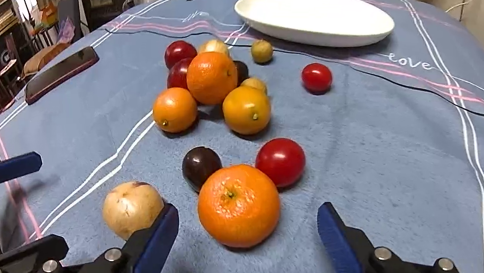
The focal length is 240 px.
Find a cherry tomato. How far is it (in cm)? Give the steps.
Location: (280, 158)
Opposite edges: (264, 144), (300, 177)
Size in pixels = sqrt((300 - 264)**2 + (177 - 144)**2) = 49 px
Real size ~ 3.0 cm
Distance = focal length * real size / size in pixels = 240 * 3.0 / 49 = 14.7 cm
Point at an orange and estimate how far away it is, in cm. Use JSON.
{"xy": [237, 200], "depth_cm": 11.3}
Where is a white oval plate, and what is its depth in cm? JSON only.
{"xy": [299, 15], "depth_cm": 36.0}
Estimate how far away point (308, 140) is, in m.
0.178
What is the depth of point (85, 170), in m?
0.167
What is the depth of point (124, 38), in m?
0.370
